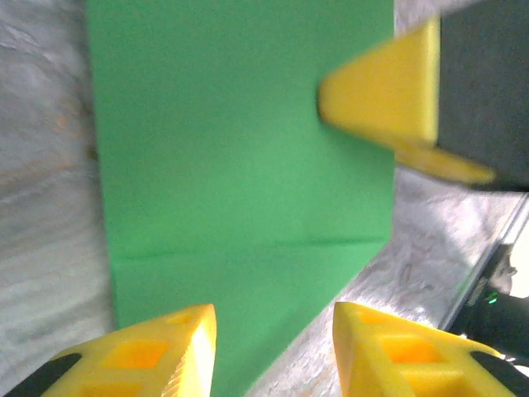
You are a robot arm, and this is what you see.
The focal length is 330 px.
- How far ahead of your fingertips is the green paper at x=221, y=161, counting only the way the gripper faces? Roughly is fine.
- ~4 centimeters
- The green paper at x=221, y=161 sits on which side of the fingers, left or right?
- left
